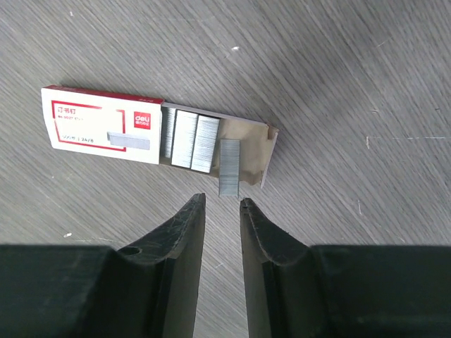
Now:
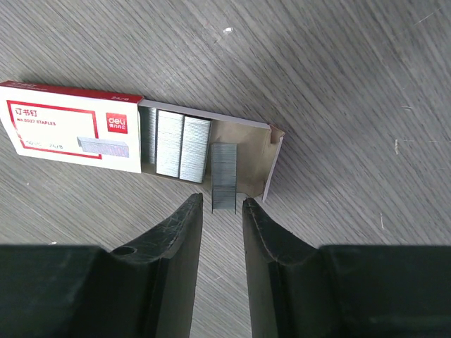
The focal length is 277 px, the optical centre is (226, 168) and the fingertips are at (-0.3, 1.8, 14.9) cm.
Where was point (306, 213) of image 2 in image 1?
[297, 200]
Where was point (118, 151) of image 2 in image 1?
[141, 144]
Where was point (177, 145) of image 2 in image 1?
[191, 140]
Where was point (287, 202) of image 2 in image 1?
[281, 191]
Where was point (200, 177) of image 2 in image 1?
[208, 168]
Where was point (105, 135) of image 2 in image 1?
[131, 130]
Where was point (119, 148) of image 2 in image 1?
[142, 141]
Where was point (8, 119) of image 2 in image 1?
[50, 116]
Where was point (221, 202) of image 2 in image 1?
[226, 189]
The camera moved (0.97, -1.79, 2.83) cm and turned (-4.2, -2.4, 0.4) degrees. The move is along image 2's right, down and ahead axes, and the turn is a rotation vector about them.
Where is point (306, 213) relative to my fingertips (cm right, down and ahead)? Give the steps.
In image 1: (297, 200)
Lens distortion: small
With the camera's turn undone = (297, 200) rotated by (4.2, 2.4, -0.4) degrees = (309, 179)
Shift in y = 179 - 213 = -34 px
Pixels from centre = 179 - 168 = 11 px
Depth = (focal length · move down - pixels from centre · move ahead) / shift = (277 · (-1.79) - 11 · 2.83) / (-34) = (-495.83 - 31.13) / (-34) = -526.96 / (-34) = 15.5 cm
Right of the camera = (x - centre x) · depth / focal length = (306 - 226) · 15.5 / 277 = 4.5 cm
Down from the camera = (y - centre y) · depth / focal length = (213 - 168) · 15.5 / 277 = 2.5 cm
Offset = (right, down, depth) - fingertips = (4.5, 2.5, 15.5) - (-0.3, 1.8, 14.9) = (4.8, 0.7, 0.6) cm
Between the fingers? maybe
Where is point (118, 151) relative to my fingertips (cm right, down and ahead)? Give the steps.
In image 1: (141, 144)
Lens distortion: small
With the camera's turn undone = (141, 144) rotated by (4.2, 2.4, -0.4) degrees = (153, 124)
Shift in x = 153 - 118 = 35 px
Pixels from centre = 153 - 226 = -73 px
Depth = (focal length · move right - pixels from centre · move ahead) / shift = (277 · 0.97 - (-73) · 2.83) / 35 = (268.69 - (-206.59)) / 35 = 475.28 / 35 = 13.6 cm
Right of the camera = (x - centre x) · depth / focal length = (118 - 226) · 13.6 / 277 = -5.3 cm
Down from the camera = (y - centre y) · depth / focal length = (151 - 168) · 13.6 / 277 = -0.8 cm
Offset = (right, down, depth) - fingertips = (-5.3, -0.8, 13.6) - (-0.3, 1.8, 14.9) = (-5.0, -2.6, -1.3) cm
Between the fingers? no
